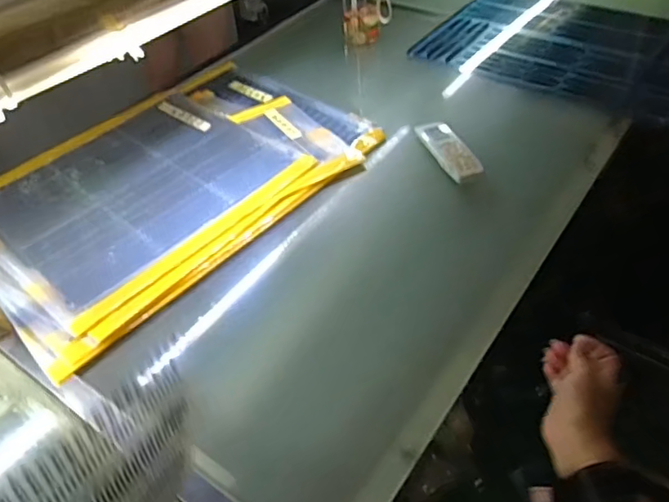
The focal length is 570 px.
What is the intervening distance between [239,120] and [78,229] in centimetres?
33.7

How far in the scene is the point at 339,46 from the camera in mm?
1230

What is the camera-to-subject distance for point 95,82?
1.648 meters

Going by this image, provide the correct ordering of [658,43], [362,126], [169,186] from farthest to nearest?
[658,43] → [362,126] → [169,186]

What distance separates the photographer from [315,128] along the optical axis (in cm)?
99.3

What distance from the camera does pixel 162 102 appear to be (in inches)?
41.82

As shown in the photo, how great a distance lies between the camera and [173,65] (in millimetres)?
1712

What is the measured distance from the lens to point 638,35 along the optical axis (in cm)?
121.1

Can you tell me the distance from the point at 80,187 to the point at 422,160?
54.2 cm

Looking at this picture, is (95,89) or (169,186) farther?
(95,89)

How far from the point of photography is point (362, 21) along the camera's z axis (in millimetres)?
1176

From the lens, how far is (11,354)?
677 millimetres

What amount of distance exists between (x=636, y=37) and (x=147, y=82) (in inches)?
50.92

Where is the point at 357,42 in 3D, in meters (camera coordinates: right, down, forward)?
(0.048, -0.440, 1.208)

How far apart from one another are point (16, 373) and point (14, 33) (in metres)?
0.376

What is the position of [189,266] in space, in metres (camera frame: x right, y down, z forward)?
(-0.193, 0.021, 0.757)

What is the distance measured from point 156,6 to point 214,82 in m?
0.404

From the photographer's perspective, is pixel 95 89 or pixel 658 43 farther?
pixel 95 89

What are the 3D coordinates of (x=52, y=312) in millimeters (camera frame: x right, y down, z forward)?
(-358, 78, 721)

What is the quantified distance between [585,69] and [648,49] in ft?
0.782

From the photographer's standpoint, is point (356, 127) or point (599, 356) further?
point (356, 127)

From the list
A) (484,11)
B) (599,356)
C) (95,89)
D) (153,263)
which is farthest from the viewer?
(95,89)

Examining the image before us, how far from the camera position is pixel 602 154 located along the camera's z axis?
34.75 inches
